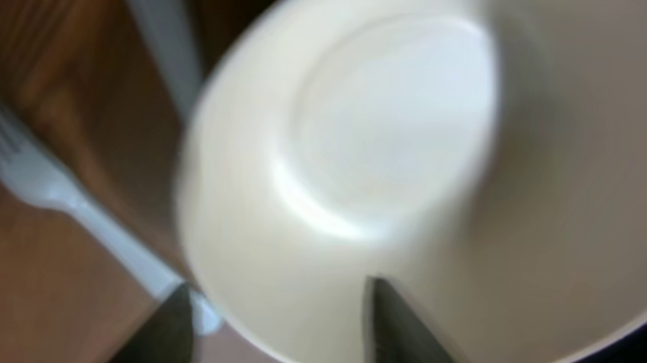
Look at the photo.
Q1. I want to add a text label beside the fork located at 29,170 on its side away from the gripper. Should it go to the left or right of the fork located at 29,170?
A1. Left

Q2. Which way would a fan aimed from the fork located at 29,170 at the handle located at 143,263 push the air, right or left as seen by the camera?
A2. Right

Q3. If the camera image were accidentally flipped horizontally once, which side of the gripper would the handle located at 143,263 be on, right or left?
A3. Right

